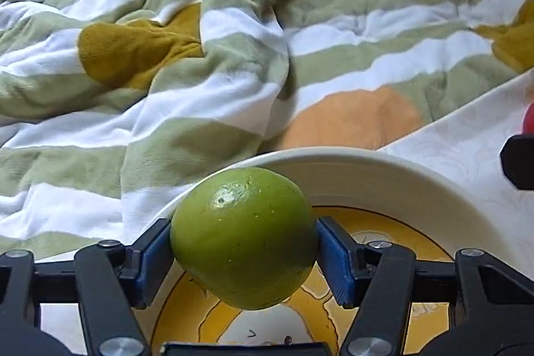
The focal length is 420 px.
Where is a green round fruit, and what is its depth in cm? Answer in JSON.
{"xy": [244, 235], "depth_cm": 11.5}
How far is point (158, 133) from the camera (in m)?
0.403
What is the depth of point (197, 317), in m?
0.176
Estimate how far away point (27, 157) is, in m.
0.467
